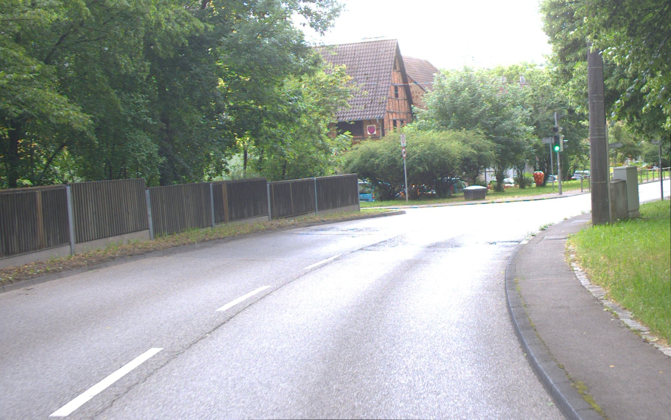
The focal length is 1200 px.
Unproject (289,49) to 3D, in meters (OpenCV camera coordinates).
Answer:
(-0.97, -3.43, 26.52)

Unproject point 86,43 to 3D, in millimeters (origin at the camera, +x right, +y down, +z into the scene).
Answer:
(-4822, -3141, 23366)

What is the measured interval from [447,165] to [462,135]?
5598 millimetres

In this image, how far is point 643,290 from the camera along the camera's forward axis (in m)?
13.7

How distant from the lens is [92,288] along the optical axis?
16.6m

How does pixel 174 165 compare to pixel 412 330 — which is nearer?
pixel 412 330

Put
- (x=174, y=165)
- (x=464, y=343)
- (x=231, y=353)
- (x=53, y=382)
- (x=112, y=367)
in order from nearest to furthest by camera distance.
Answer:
1. (x=53, y=382)
2. (x=112, y=367)
3. (x=231, y=353)
4. (x=464, y=343)
5. (x=174, y=165)

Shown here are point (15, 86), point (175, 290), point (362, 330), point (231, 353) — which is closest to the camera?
point (231, 353)

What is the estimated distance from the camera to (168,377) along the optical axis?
30.1ft

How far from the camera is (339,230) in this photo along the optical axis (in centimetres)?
3116

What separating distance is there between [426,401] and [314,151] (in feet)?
115

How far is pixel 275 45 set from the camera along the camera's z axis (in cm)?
2651

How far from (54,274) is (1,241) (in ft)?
3.45

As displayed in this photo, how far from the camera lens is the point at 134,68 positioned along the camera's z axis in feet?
75.3

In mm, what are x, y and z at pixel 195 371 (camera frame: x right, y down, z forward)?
(-1091, 1303, 9468)

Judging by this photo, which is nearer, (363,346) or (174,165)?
(363,346)

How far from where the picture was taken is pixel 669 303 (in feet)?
39.0

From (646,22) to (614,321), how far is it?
749cm

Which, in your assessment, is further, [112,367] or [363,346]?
[363,346]

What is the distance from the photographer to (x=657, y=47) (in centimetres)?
1723

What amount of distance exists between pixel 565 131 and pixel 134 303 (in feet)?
173

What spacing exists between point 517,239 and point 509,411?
1953 cm

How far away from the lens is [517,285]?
52.7 ft
